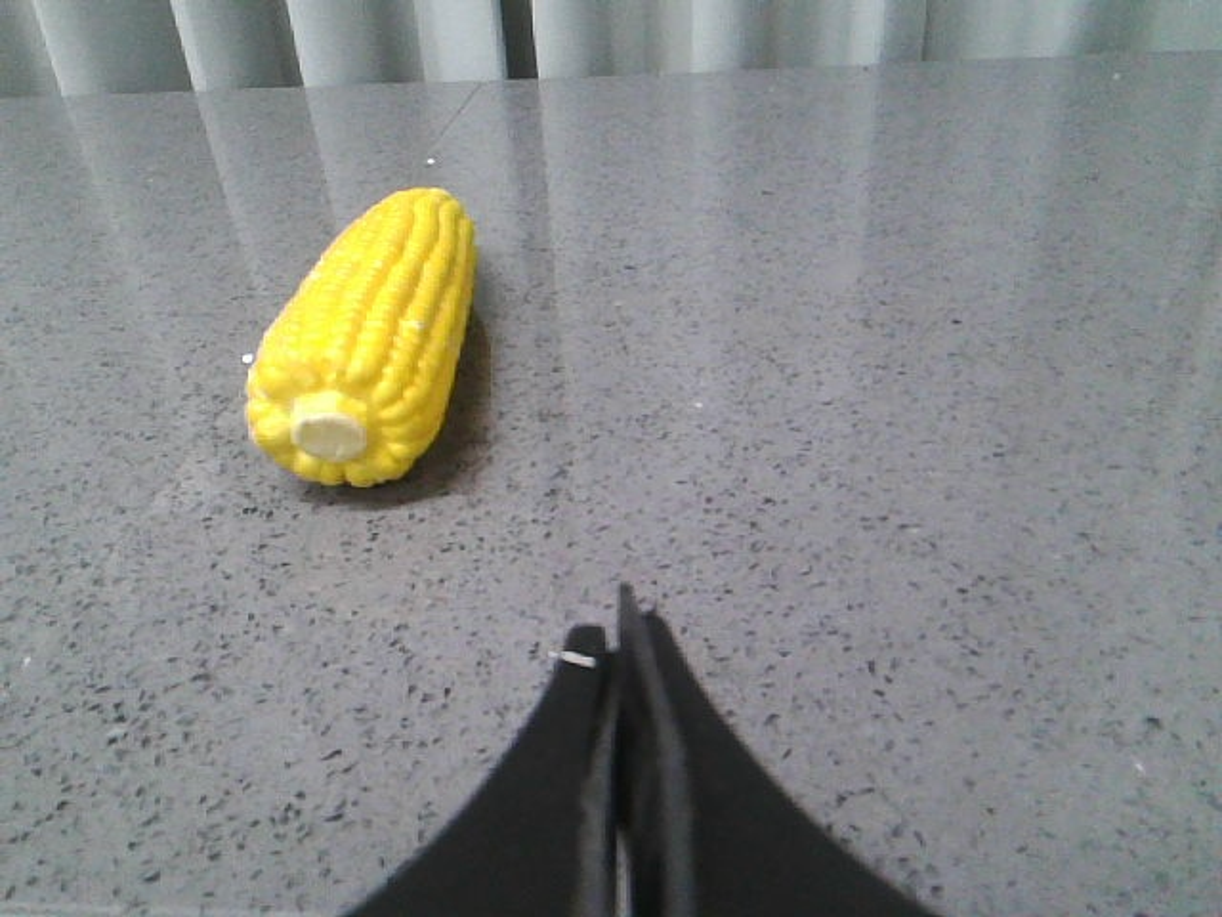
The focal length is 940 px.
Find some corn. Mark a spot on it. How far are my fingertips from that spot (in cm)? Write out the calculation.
Where the fingertips would meet: at (629, 694), depth ≈ 11.7 cm
Corn: at (350, 381), depth ≈ 23.0 cm
Ahead = object depth − fingertip depth = 23.0 − 11.7 = 11.3 cm
Right of the fingertips ≈ -6.5 cm
Down from the fingertips ≈ -4.5 cm
Straight-line distance = √(ahead² + right² + down²) = √(11.3² + (-6.5)² + (-4.5)²) = 13.8 cm
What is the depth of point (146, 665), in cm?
20.4
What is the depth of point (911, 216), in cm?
41.4
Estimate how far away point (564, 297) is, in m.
0.359
